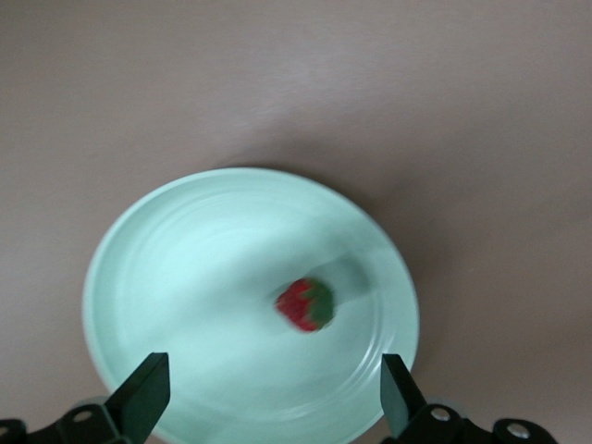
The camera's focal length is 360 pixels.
Given the fingertips' 7 centimeters straight-line range, does the small red strawberry at [307, 301] lie out of range?
No

Horizontally, is the gripper on the left of the pale green plate at [190, 270]?
No

up or down in the image to move the gripper away from the pale green plate at [190, 270]?
down

Is it true that advancing the gripper 4 centimeters would make its fingertips undershoot the pale green plate at [190, 270]?
Yes

